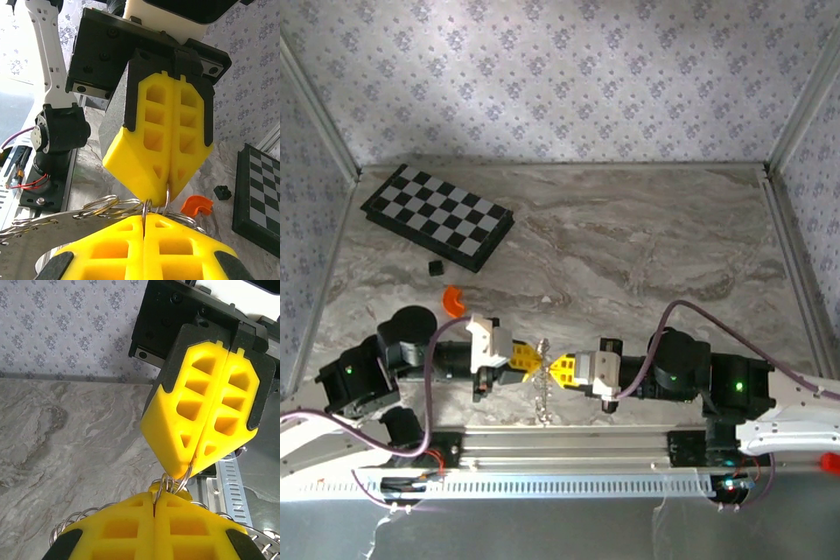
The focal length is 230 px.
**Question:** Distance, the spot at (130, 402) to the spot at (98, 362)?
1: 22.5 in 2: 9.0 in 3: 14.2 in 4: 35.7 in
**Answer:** 2

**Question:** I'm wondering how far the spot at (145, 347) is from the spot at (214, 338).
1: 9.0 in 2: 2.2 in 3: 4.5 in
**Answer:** 2

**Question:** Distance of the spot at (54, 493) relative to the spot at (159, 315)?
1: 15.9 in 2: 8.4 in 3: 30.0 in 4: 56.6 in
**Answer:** 1

